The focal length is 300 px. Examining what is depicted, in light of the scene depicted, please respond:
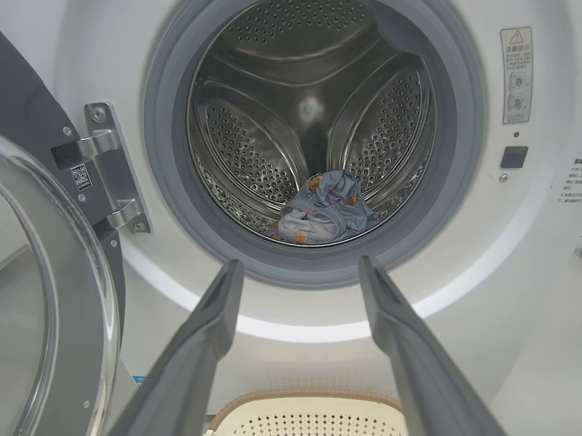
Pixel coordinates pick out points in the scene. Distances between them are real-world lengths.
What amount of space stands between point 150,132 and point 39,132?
0.08 m

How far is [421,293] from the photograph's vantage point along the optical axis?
1.112 feet

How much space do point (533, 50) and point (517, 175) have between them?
0.10m

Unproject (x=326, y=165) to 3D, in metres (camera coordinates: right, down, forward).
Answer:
(0.070, -0.102, 0.587)

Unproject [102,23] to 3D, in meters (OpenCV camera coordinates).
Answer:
(-0.138, -0.142, 0.218)

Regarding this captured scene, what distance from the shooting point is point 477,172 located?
0.27m

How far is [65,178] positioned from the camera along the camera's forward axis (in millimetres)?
230

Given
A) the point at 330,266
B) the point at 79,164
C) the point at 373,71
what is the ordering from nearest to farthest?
the point at 79,164, the point at 330,266, the point at 373,71

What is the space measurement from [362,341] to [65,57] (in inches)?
16.57

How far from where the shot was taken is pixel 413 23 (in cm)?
23.6

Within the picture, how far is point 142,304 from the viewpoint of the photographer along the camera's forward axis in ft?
1.18

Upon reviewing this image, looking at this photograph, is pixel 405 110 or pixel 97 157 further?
pixel 405 110

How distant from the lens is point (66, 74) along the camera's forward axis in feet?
0.79

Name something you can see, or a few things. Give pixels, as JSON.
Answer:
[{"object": "drum", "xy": [250, 149]}]

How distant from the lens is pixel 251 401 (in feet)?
1.35

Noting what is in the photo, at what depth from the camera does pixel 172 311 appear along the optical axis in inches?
14.26

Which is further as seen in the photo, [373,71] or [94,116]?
[373,71]

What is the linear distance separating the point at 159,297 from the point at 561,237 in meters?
0.43
